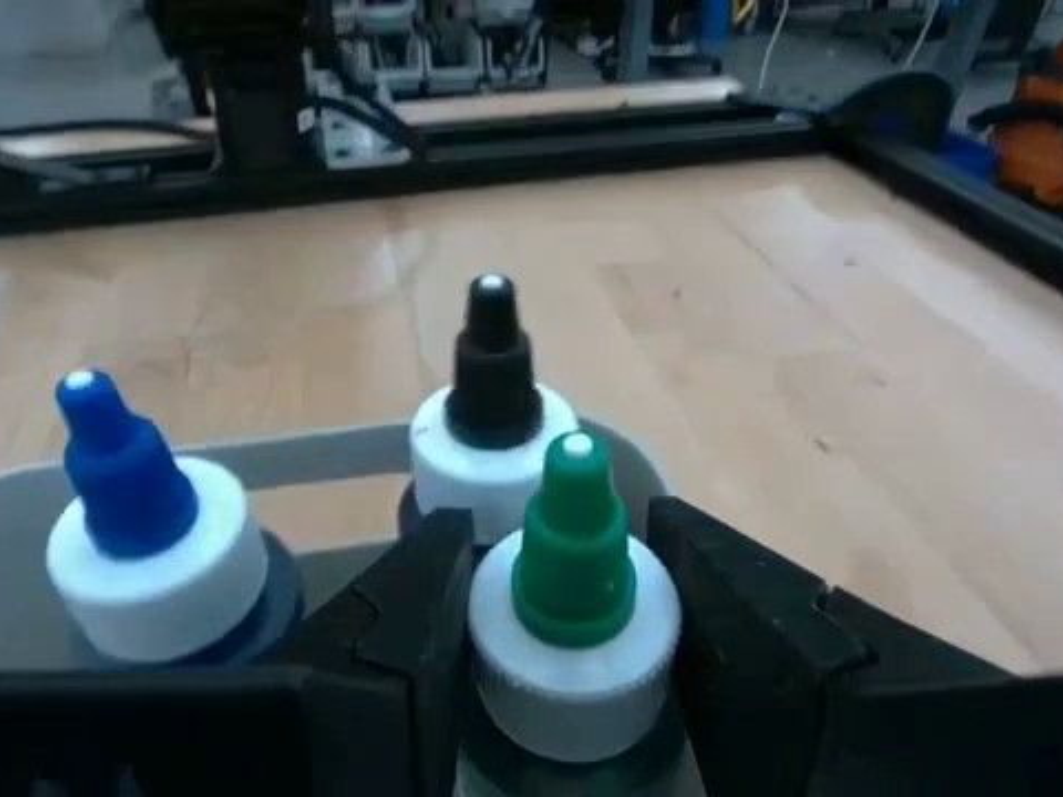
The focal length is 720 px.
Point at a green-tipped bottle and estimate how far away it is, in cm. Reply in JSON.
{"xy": [574, 576], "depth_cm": 7.9}
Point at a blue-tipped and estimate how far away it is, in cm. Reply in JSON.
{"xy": [131, 485], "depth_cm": 9.2}
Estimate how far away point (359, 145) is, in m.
0.422
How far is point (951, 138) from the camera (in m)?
2.247
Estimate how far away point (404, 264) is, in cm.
36.4
